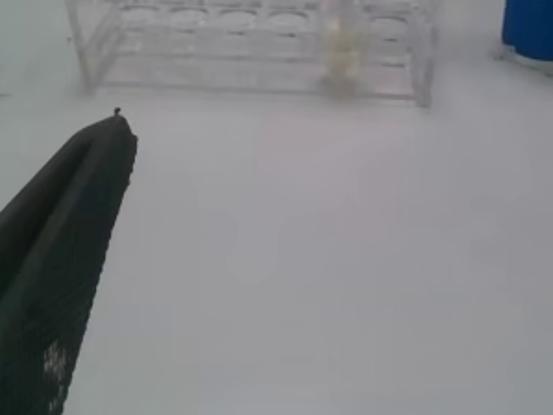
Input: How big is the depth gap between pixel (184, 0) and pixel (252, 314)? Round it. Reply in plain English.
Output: Pixel (184, 0) is 0.10 m farther back.
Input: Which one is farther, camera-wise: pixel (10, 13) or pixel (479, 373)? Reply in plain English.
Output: Pixel (10, 13), it's more distant.
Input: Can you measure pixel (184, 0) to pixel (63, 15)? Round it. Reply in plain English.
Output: I'd say 0.17 m.
